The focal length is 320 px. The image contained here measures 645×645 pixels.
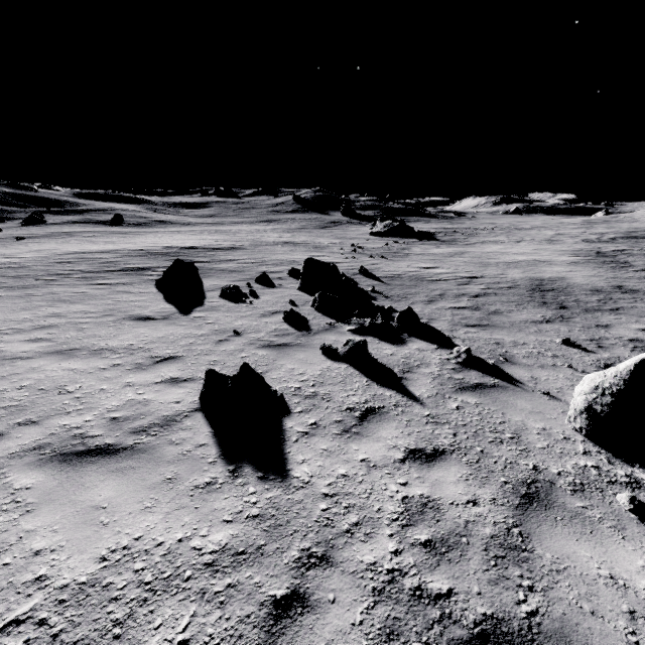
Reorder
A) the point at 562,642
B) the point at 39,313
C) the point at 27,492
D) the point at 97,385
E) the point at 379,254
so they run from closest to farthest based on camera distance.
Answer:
the point at 562,642, the point at 27,492, the point at 97,385, the point at 39,313, the point at 379,254

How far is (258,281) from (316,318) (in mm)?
5960

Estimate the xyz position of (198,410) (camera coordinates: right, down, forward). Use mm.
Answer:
(-1809, 1282, 4688)

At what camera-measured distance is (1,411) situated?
14.5 feet

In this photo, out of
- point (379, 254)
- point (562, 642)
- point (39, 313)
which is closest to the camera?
point (562, 642)

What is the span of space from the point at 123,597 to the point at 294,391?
10.9 feet

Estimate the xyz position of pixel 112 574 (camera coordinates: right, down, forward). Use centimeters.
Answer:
(-158, 190, 242)

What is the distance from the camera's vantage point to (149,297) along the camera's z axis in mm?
11227

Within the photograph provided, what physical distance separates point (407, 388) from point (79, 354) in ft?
21.1

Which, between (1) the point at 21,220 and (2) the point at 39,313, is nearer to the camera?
(2) the point at 39,313

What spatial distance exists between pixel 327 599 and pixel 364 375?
3.90 meters

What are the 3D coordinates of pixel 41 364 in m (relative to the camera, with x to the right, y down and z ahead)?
(-5.15, 0.77, 5.91)

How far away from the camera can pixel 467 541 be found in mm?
2881

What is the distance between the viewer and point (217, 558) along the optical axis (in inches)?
102

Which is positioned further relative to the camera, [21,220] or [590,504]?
[21,220]

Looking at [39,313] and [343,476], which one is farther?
[39,313]

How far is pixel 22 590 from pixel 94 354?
16.5 feet

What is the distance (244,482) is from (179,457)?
887 millimetres

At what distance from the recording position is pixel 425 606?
92.4 inches

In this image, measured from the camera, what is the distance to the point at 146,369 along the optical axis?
5945 mm

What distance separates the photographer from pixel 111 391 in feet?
16.7

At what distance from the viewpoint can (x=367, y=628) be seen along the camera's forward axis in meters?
2.19

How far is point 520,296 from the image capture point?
12.9 meters
